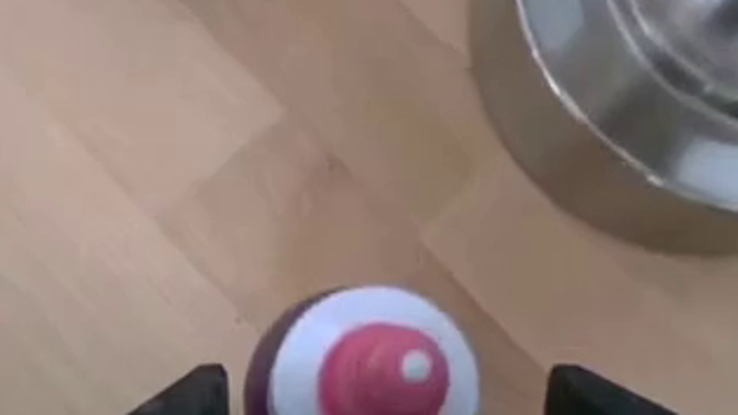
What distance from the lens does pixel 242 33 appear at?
0.219 metres

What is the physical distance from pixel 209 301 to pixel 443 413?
0.111 metres

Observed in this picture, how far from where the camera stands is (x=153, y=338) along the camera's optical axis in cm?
18.7

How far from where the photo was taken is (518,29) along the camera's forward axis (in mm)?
197

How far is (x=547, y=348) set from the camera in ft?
0.663

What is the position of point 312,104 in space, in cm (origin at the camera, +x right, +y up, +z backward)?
(-1.6, 2.8, -21.5)

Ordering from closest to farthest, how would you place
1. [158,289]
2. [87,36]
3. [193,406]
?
[193,406] < [158,289] < [87,36]

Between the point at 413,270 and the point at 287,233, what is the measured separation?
0.116ft

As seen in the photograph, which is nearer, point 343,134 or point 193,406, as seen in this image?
point 193,406

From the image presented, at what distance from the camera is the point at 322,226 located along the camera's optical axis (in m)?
0.204

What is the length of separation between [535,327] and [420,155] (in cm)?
5.6

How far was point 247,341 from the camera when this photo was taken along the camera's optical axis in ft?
0.625

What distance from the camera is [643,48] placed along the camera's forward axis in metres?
0.190

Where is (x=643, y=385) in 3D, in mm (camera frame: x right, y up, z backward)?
(73, -48, -203)

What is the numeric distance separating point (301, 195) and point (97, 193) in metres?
0.054

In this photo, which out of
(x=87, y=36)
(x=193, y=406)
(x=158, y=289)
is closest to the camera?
(x=193, y=406)

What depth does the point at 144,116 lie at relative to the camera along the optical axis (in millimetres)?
207

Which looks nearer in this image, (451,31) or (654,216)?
(654,216)

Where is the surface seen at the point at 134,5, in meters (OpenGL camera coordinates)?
(-0.067, 0.057, -0.218)

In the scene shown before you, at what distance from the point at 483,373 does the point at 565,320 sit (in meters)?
0.028

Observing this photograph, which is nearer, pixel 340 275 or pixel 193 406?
pixel 193 406

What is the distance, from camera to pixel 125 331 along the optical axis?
187 mm

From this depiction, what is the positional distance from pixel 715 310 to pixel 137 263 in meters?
0.158
